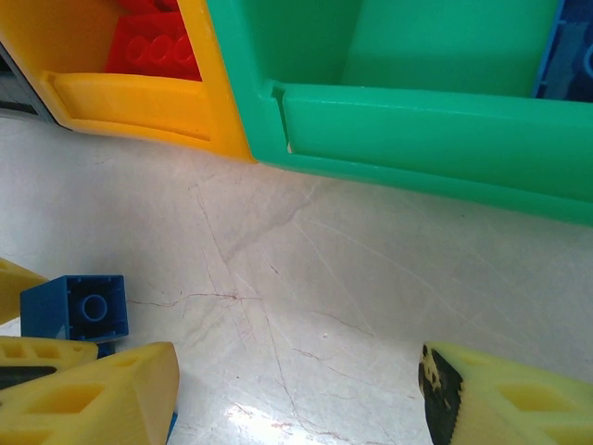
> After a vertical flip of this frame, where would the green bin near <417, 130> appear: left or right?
Right
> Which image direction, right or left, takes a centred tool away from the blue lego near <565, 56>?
Left
